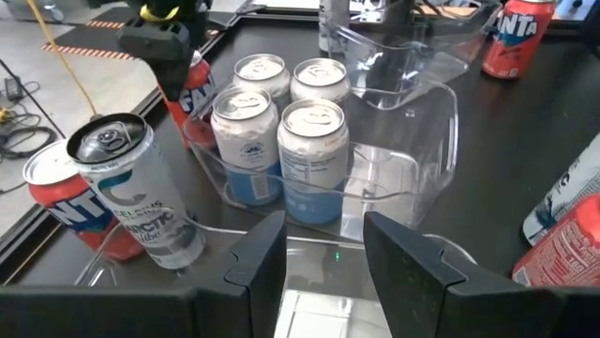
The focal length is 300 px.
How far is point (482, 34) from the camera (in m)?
0.508
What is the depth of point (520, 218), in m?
0.336
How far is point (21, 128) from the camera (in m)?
1.891
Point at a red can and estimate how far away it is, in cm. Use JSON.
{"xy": [523, 20], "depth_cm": 45.1}
